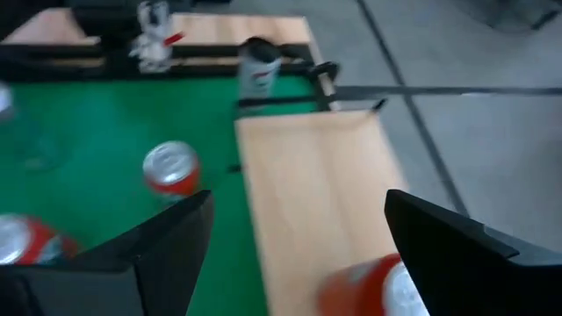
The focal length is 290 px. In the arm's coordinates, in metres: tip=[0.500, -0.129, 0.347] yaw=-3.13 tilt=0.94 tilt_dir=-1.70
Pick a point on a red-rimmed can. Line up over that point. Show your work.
Red-rimmed can: pixel (170, 165)
Where the gripper would land: (241, 298)
Offset right in the picture ≈ -0.103 m
Offset up in the picture ≈ 0.127 m
Picture right, in the arm's axes = (cos(yaw), sin(yaw)) = (cos(-3.13), sin(-3.13)) = (-1.000, -0.012)
Picture up, in the arm's axes = (-sin(yaw), cos(yaw)) = (0.012, -1.000)
Move = offset right × picture right + offset up × picture up = -0.103 × (-1.000, -0.012) + 0.127 × (0.012, -1.000) = (0.105, -0.126) m
Target = tip + move = (0.500, -0.129) + (0.105, -0.126) = (0.605, -0.255) m
Length of the move = √(0.105² + (-0.126)²) = 0.164 m
Lined up before the move (within 0.02 m)? 0.164 ≥ 0.02, so no
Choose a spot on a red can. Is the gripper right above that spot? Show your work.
Red can: pixel (32, 244)
Where the gripper would land: (241, 298)
Offset right in the picture ≈ -0.214 m
Offset up in the picture ≈ 0.029 m
Picture right, in the arm's axes = (cos(yaw), sin(yaw)) = (cos(-3.13), sin(-3.13)) = (-1.000, -0.012)
Picture up, in the arm's axes = (-sin(yaw), cos(yaw)) = (0.012, -1.000)
Move = offset right × picture right + offset up × picture up = -0.214 × (-1.000, -0.012) + 0.029 × (0.012, -1.000) = (0.214, -0.026) m
Target = tip + move = (0.500, -0.129) + (0.214, -0.026) = (0.714, -0.155) m
Length of the move = √(0.214² + (-0.026)²) = 0.216 m
Lined up (within 0.02 m)? 0.216 ≥ 0.02, so no
